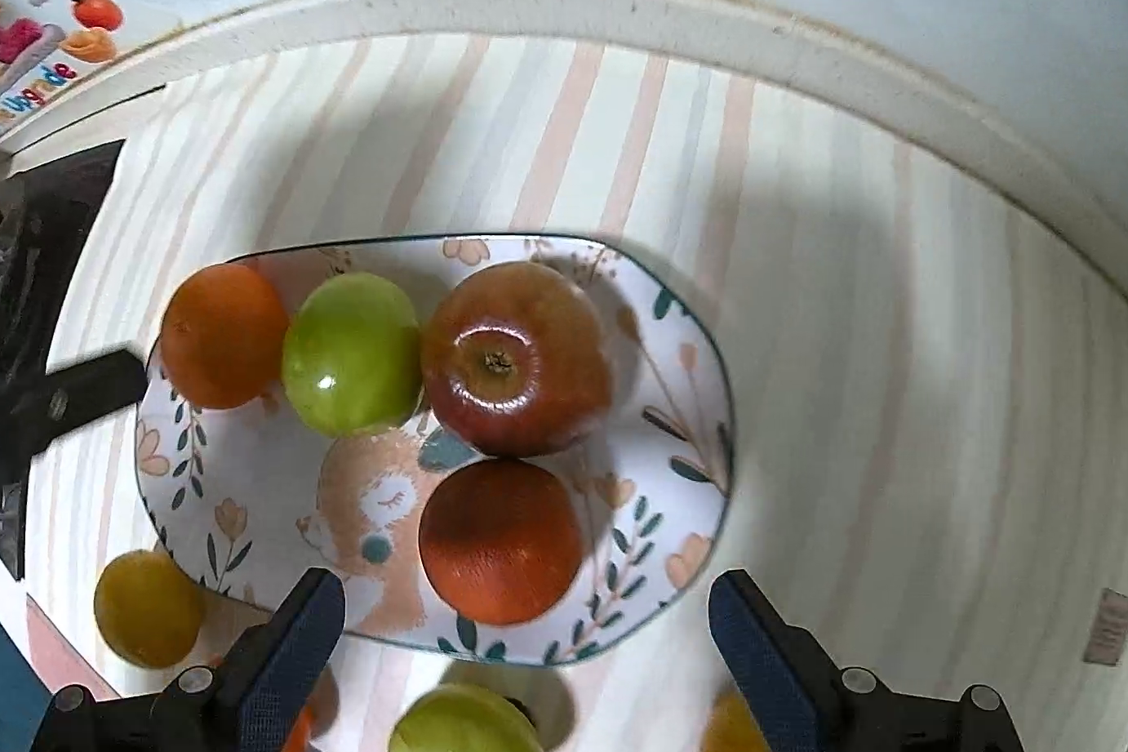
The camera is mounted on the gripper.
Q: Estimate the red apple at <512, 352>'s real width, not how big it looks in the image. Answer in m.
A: Probably around 0.05 m.
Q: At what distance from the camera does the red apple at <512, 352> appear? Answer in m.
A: Close to 0.14 m.
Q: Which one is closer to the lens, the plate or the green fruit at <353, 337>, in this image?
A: The closer one is the green fruit.
